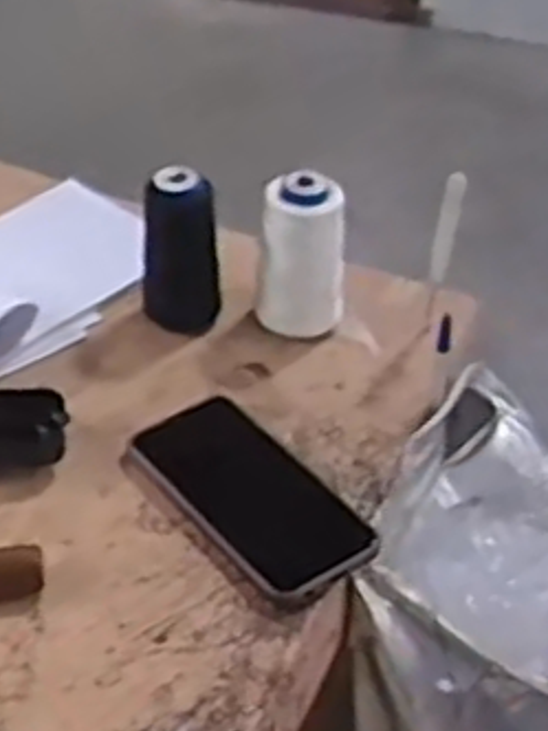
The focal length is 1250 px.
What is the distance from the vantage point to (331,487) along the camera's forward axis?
0.726 m

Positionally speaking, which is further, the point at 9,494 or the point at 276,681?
the point at 9,494

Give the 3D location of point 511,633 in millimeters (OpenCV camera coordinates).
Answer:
(141, 158, 731)

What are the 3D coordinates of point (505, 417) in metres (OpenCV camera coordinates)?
(0.152, 0.035, 0.829)

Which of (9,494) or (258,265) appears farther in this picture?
(258,265)

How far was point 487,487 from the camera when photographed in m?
0.803

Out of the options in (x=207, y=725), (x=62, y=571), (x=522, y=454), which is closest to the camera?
(x=207, y=725)

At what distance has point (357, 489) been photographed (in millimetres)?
730

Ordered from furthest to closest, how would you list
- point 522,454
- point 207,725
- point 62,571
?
point 522,454 → point 62,571 → point 207,725

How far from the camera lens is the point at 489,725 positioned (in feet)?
2.503

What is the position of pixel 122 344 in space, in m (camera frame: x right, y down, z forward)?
(-0.098, -0.013, 0.815)

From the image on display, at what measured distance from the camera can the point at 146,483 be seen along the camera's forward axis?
28.47 inches

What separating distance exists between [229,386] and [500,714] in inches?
10.46

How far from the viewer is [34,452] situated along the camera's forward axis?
726mm

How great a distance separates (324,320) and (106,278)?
0.149 metres

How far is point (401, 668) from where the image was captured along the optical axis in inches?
28.52

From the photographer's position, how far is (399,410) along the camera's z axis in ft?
2.562

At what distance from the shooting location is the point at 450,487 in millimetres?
810

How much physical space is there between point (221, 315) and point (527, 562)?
265 mm

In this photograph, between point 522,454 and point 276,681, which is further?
point 522,454

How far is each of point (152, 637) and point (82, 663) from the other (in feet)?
0.126

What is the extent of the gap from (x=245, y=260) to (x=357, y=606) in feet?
0.867

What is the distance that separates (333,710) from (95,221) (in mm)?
384
